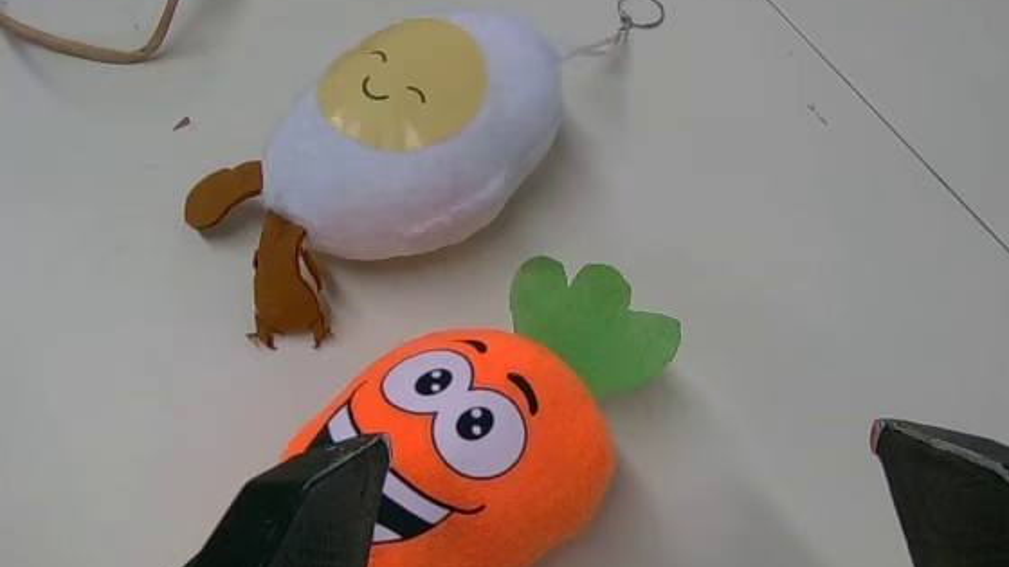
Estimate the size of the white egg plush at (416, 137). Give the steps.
True size ~ 9.6 cm
Edges: (309, 245), (528, 26)
Size in the image = sqrt((528 - 309)**2 + (245 - 26)**2) = 310 px
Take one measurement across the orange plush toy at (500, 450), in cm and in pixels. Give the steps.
True size ~ 6.0 cm
Edges: (426, 337), (560, 540)
Size in the image = sqrt((560 - 426)**2 + (540 - 337)**2) = 243 px
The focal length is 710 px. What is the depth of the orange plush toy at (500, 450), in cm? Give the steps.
Depth = focal length * true size / size in the image = 710 * 6.0 / 243 = 17.5 cm
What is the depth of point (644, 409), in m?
0.210
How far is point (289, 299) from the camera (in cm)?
20.7
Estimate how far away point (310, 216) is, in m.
0.202
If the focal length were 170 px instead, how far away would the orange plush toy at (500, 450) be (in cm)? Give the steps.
Depth = focal length * true size / size in the image = 170 * 6.0 / 243 = 4.2 cm
